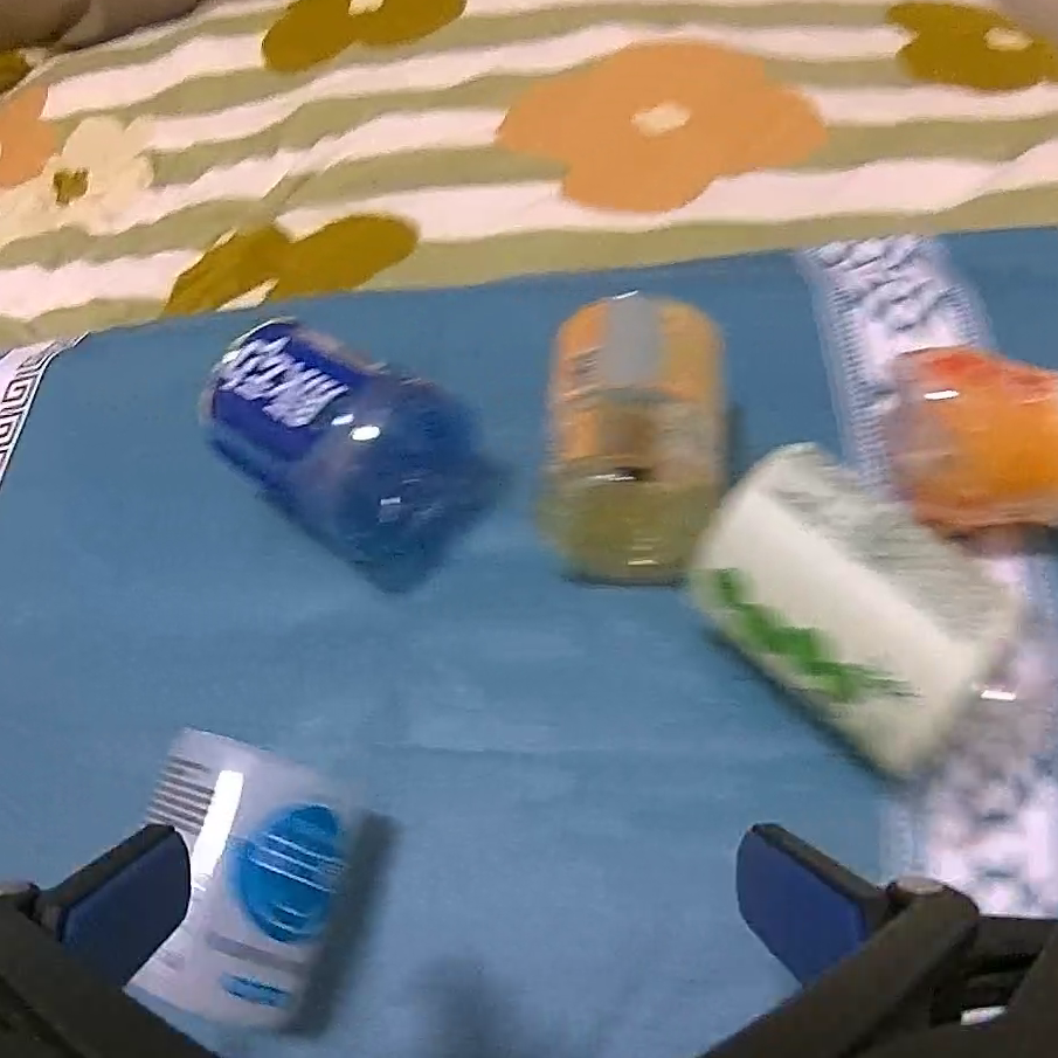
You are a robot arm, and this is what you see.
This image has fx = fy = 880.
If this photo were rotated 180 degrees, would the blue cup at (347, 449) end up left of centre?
no
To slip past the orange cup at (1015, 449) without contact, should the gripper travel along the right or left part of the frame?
left
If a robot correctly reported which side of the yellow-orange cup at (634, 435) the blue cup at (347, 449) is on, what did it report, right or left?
left
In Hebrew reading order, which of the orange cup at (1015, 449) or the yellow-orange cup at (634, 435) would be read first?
the orange cup
